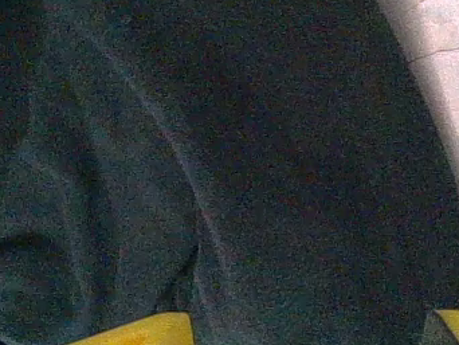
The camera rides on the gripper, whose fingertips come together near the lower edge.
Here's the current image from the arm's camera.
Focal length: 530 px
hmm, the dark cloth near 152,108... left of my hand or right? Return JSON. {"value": "left"}
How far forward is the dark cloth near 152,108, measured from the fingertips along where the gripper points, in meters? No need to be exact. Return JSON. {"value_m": 0.07}
